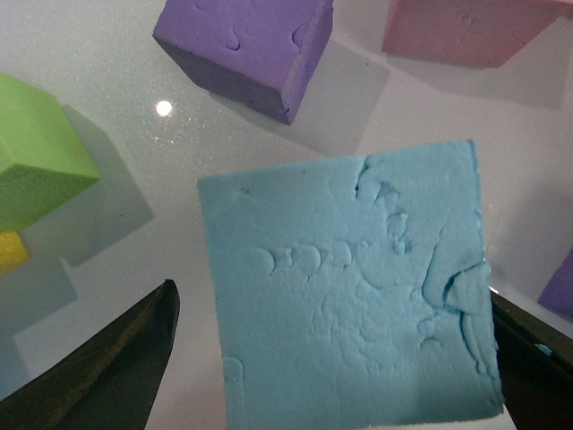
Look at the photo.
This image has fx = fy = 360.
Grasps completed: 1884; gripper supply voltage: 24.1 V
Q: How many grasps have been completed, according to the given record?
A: 1884 grasps
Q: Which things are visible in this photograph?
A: Blue, purple, green, pink and yellow blocks are visible on a pale surface, along with two dark gripper fingers.
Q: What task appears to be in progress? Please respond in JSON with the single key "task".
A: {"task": "grasping a block with the gripper"}
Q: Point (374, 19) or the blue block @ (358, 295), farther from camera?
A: point (374, 19)
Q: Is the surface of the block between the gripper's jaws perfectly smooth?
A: No, it is dented and marked.
